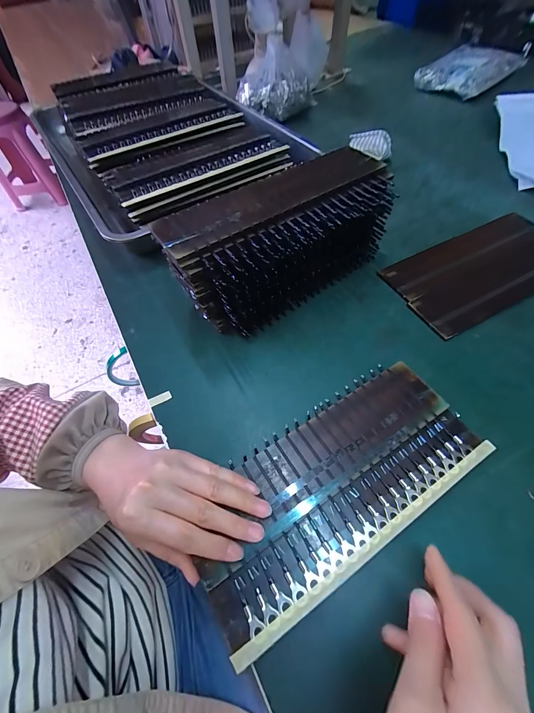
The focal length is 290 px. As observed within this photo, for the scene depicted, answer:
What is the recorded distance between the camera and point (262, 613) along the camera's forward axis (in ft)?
0.697

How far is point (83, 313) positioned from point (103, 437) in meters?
1.298

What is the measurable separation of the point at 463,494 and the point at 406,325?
0.187 m

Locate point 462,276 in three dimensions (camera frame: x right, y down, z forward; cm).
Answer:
(25.8, -10.5, 39.0)

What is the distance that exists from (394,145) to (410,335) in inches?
17.94

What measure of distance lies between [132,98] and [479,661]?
825 mm

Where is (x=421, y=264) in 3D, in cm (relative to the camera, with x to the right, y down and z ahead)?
(21.5, -12.8, 41.1)

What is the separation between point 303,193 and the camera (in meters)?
0.308

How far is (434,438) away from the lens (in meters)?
0.278

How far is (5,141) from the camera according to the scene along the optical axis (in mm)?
1423

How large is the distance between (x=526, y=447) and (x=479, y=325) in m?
0.144

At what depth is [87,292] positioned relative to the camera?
1.405 metres

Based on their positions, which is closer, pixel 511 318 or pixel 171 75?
pixel 511 318

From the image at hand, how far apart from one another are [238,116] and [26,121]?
1.622 metres

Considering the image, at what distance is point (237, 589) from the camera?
22.0 centimetres

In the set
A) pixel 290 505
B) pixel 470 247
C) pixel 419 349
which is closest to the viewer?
pixel 290 505

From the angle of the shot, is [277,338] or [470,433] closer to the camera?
[470,433]

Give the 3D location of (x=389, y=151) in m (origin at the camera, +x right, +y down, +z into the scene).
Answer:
(0.232, -0.388, 0.558)

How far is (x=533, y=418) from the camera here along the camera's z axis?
0.289m

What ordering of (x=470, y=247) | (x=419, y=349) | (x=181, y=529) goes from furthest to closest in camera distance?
(x=470, y=247) → (x=419, y=349) → (x=181, y=529)

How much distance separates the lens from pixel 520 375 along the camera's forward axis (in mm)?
314

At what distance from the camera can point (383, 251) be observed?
1.416 ft

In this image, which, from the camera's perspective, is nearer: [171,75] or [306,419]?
[306,419]
